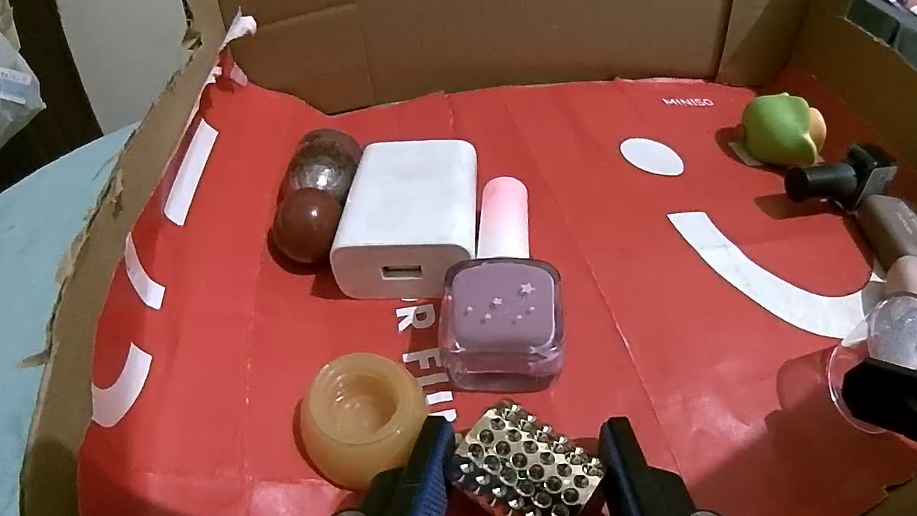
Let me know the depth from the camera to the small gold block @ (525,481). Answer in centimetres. That's 10.0 centimetres.
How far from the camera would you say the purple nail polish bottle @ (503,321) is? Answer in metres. 0.130 metres, roughly.
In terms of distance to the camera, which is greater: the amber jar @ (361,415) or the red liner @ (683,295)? The red liner sits farther back.
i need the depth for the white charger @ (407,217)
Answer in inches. It's 5.7 inches away.
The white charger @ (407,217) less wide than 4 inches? yep
